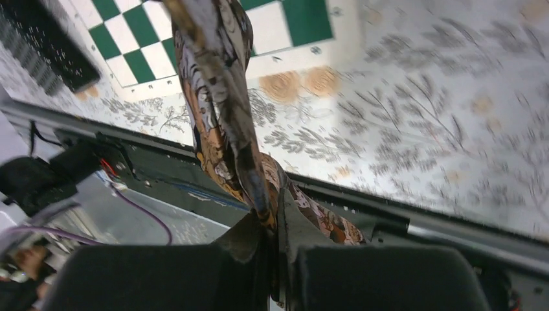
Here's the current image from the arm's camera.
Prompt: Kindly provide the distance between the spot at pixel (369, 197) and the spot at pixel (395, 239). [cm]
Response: It comes to 5.3 cm.

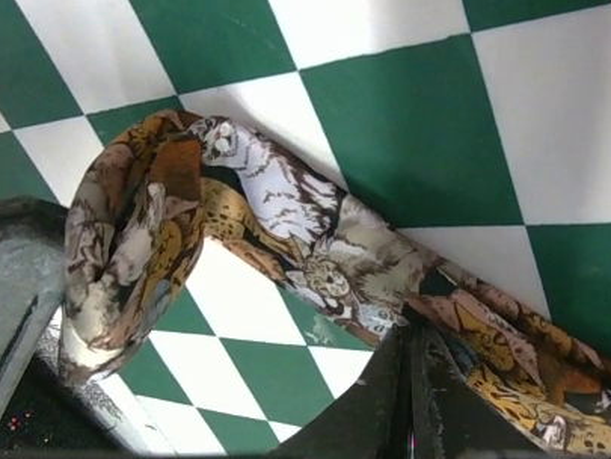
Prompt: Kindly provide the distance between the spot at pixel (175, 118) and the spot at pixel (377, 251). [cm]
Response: It comes to 5.3 cm.

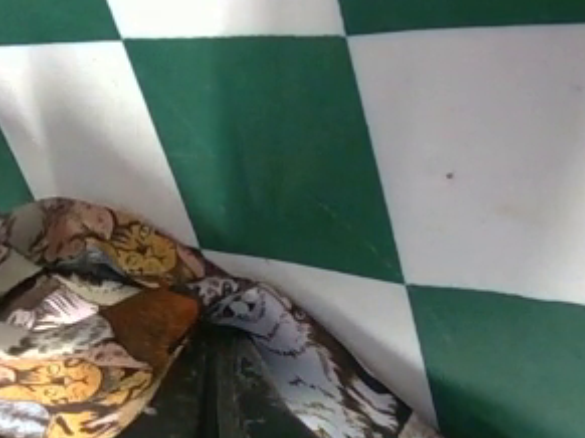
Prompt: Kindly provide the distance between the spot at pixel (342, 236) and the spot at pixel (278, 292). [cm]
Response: It comes to 1.8 cm.

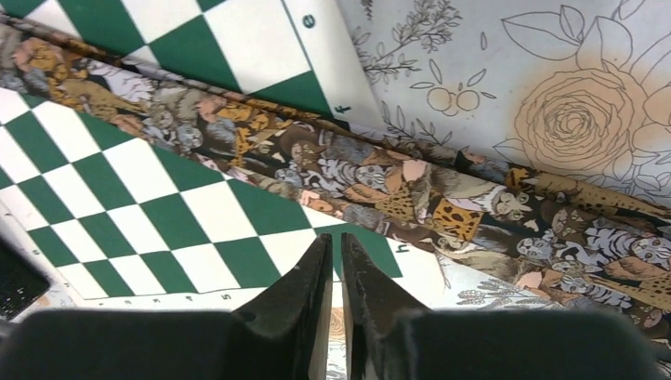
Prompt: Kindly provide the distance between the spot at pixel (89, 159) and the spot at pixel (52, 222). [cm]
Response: It comes to 9.5 cm.

